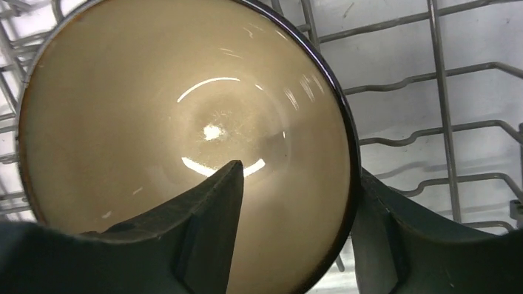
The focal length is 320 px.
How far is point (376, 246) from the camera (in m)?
0.091
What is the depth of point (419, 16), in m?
0.155
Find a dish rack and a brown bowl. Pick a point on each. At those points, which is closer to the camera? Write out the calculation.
Dish rack: pixel (12, 47), depth ≈ 19.7 cm
Brown bowl: pixel (180, 82), depth ≈ 15.4 cm
Compare the depths: 15.4 < 19.7
Answer: brown bowl
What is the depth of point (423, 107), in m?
0.168
